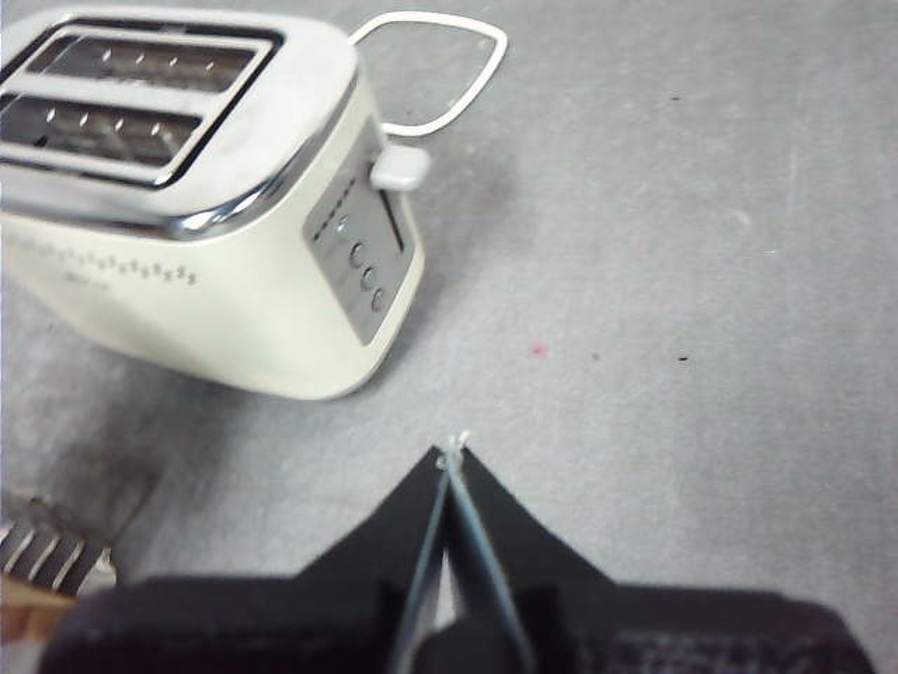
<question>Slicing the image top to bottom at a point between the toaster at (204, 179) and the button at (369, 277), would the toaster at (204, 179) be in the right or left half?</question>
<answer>Left</answer>
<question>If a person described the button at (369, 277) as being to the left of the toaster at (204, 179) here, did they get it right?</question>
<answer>No</answer>
